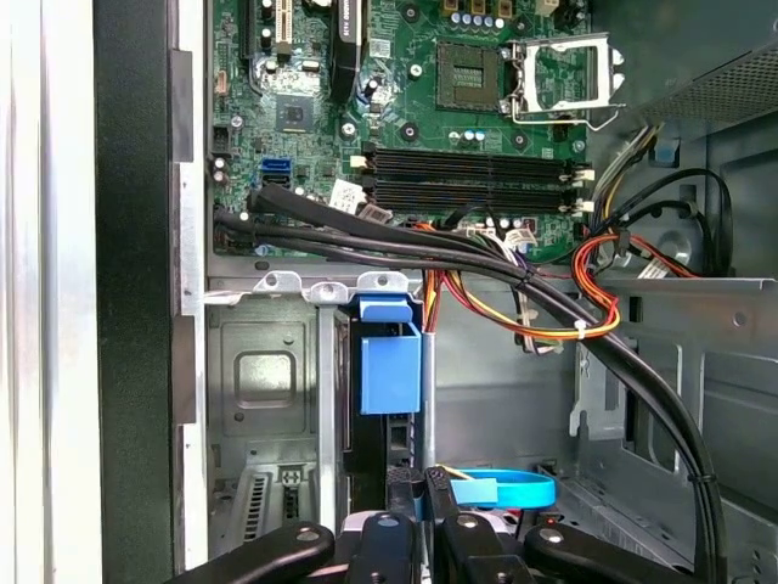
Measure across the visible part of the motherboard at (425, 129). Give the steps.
Physical span ≈ 24.2 cm
Edges: (211, 127), (585, 131)
Span in the image = sqrt((585 - 211)^2 + (131 - 127)^2) = 374 px
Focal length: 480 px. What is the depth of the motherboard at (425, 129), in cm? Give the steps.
Distance = focal length * physical span / span in the image = 480 * 24.2 / 374 = 31.1 cm
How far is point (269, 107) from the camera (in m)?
0.29
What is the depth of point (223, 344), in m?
0.30
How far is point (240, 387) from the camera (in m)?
0.30
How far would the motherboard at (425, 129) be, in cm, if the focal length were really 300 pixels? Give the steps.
Distance = focal length * physical span / span in the image = 300 * 24.2 / 374 = 19.4 cm
